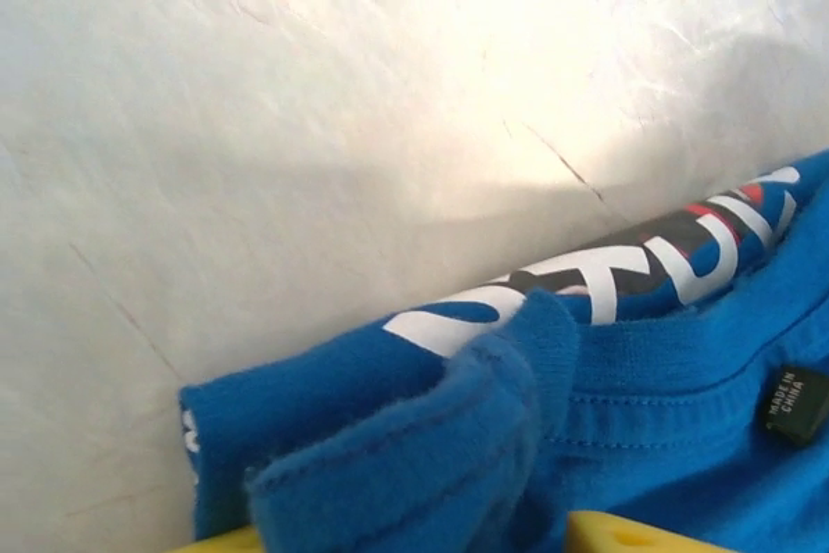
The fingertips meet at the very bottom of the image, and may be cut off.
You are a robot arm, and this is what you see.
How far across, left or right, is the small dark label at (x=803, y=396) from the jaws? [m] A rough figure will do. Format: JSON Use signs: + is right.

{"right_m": 0.08}

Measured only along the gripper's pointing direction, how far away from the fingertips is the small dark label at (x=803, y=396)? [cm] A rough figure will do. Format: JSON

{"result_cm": 3}

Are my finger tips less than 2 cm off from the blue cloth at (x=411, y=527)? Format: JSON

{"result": false}

